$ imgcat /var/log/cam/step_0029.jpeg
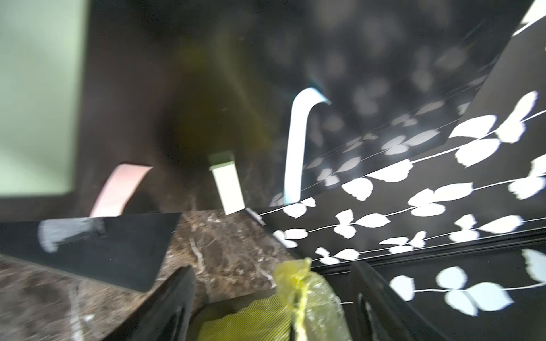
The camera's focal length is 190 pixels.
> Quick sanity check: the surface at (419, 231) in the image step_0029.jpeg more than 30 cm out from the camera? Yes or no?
Yes
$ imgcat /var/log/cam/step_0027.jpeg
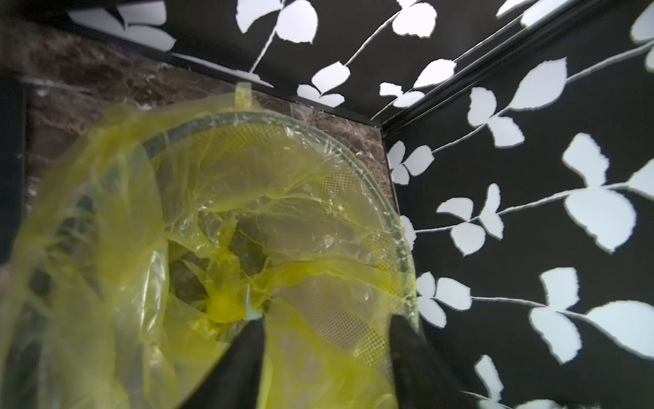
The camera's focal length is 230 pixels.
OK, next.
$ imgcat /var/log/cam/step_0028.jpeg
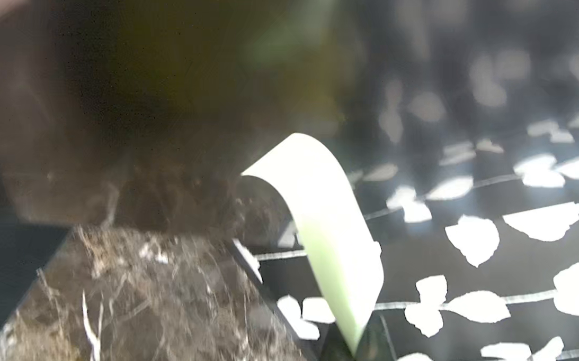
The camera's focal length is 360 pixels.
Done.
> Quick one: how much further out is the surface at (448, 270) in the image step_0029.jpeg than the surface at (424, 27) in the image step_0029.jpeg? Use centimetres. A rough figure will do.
About 58 cm
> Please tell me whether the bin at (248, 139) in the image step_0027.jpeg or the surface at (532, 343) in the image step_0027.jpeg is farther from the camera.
The surface at (532, 343) in the image step_0027.jpeg
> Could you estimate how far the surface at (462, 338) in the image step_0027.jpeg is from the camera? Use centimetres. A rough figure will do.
About 59 cm
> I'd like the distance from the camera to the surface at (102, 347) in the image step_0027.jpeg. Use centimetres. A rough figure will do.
About 10 cm
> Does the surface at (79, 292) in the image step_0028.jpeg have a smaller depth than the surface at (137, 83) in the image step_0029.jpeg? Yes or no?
No
